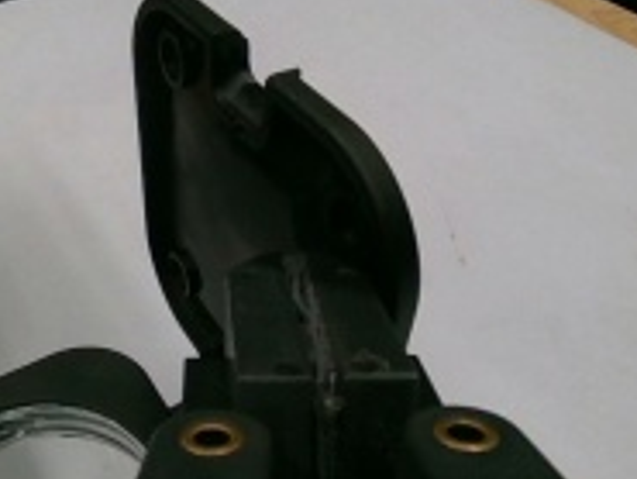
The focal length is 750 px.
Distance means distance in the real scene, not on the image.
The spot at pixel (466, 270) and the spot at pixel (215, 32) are 19.7 cm apart.
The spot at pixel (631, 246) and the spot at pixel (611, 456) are 10.0 cm apart.
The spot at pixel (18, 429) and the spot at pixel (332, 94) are 26.6 cm apart.
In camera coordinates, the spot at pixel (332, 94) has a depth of 38.8 cm.
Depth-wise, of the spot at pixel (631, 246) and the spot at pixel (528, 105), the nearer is the spot at pixel (631, 246).
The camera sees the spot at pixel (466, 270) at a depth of 30.1 cm.
